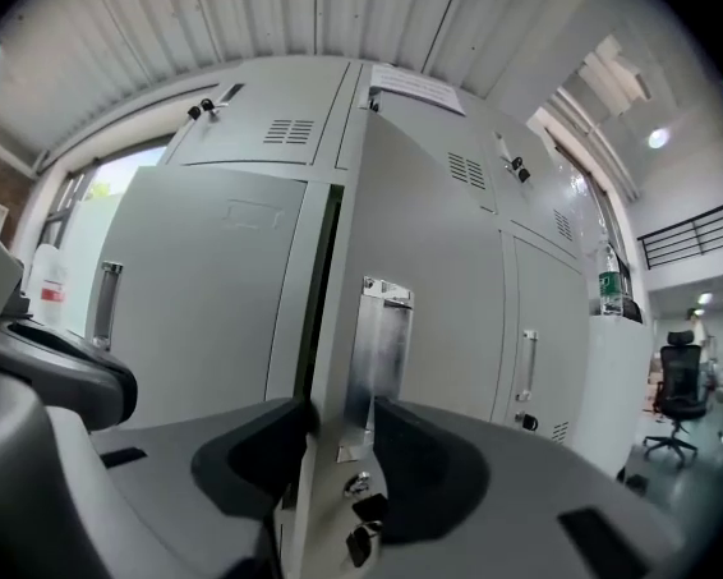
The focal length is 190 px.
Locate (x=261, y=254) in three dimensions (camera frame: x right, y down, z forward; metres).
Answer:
(-0.108, -0.039, 0.192)

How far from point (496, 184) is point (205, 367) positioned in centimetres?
49.9

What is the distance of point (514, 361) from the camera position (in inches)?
8.76

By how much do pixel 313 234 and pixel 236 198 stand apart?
107mm

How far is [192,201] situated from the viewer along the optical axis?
175 millimetres

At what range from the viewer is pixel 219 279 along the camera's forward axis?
17.4cm

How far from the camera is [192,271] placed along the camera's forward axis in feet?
0.540

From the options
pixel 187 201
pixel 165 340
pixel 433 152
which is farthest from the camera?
pixel 433 152

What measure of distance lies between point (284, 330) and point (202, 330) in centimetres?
8.9

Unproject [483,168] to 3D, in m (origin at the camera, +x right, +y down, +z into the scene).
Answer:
(0.221, -0.218, 0.292)

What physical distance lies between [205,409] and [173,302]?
0.121m

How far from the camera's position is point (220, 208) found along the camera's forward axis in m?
0.186

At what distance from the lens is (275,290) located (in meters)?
0.190

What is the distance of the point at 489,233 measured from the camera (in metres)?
0.255

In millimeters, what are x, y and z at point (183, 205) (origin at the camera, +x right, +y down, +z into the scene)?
(-213, -108, 170)

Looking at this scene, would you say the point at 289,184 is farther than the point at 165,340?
Yes

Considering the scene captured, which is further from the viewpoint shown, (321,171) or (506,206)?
(506,206)

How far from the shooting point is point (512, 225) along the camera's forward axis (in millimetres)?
275

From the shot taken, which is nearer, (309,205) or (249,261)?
(249,261)

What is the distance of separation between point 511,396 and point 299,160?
0.434 m

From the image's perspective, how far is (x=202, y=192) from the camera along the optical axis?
0.598 feet

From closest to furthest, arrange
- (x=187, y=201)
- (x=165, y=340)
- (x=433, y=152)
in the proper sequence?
(x=165, y=340), (x=187, y=201), (x=433, y=152)

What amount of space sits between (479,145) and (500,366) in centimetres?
39.6
